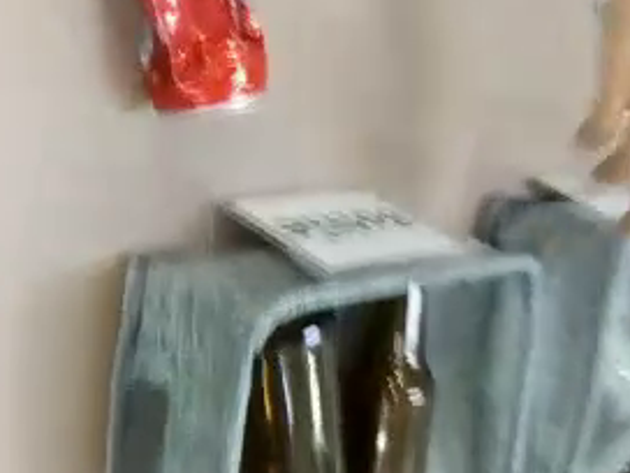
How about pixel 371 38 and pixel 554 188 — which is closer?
pixel 371 38

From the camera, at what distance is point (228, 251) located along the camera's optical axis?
0.395 m

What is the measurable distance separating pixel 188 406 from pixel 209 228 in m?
0.104

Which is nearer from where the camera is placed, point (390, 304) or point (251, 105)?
point (251, 105)

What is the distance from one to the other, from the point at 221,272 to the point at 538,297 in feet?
0.831

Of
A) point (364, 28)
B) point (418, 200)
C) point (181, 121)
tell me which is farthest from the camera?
point (418, 200)

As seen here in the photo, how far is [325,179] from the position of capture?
1.567ft

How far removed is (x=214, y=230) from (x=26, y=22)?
0.142 m

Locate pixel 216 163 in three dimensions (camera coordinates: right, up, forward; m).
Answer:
(-0.048, 0.036, 0.411)

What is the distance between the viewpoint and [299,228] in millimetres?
405

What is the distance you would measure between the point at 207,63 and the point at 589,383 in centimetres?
37.1

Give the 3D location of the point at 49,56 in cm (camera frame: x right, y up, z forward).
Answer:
(-10.8, 7.6, 33.2)

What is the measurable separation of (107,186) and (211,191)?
0.064m

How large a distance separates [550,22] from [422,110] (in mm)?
216

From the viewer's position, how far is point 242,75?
1.147 feet

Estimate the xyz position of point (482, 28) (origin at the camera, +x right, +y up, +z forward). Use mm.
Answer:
(125, 152, 599)

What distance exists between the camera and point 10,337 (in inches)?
13.07

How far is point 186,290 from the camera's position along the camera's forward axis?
1.130 ft

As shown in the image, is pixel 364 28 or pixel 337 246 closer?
pixel 337 246

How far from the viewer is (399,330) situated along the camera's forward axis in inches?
19.47

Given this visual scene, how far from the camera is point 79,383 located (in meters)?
0.363

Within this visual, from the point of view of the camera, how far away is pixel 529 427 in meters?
0.594

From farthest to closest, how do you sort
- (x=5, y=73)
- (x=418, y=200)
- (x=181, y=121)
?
(x=418, y=200)
(x=181, y=121)
(x=5, y=73)
